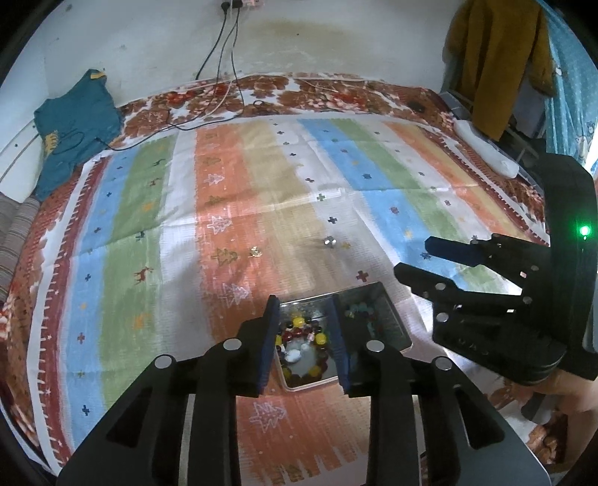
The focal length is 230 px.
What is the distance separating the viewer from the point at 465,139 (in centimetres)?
79.9

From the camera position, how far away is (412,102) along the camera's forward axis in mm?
880

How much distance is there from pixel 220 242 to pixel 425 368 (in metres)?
0.339

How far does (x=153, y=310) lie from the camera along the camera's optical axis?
260 millimetres

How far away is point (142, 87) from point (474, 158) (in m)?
1.468

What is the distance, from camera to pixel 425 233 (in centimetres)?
41.3

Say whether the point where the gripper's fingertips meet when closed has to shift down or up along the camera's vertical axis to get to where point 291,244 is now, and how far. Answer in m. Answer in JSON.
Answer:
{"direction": "up", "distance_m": 0.038}

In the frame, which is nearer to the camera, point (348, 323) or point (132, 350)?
point (348, 323)

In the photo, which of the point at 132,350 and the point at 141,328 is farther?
the point at 141,328

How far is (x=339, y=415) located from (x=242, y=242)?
284mm

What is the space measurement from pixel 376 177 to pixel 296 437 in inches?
20.38

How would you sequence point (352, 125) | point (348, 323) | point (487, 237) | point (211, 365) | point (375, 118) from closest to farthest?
point (211, 365) → point (348, 323) → point (487, 237) → point (352, 125) → point (375, 118)

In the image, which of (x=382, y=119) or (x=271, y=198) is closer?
(x=271, y=198)

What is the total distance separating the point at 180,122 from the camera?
0.599m

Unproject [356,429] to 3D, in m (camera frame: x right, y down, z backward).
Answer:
(0.060, 0.205, -0.192)

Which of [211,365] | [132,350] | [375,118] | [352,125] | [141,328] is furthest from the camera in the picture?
[375,118]

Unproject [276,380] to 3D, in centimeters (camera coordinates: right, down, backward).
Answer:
(-3.1, 15.5, -23.4)

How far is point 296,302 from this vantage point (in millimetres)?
241

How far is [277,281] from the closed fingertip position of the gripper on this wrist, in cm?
19.5

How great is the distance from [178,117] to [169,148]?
229 mm

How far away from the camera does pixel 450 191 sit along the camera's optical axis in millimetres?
525

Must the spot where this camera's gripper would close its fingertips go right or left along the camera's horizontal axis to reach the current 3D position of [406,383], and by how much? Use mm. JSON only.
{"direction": "right", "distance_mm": 31}

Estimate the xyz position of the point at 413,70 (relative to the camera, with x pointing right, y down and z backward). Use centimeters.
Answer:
(61.2, -97.3, -87.7)

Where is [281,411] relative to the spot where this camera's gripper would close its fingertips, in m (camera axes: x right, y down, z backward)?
(-0.024, 0.150, -0.078)

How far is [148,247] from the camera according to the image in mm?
319

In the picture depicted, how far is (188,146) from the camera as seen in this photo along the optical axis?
50.9 centimetres

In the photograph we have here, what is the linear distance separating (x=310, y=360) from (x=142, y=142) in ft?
2.393
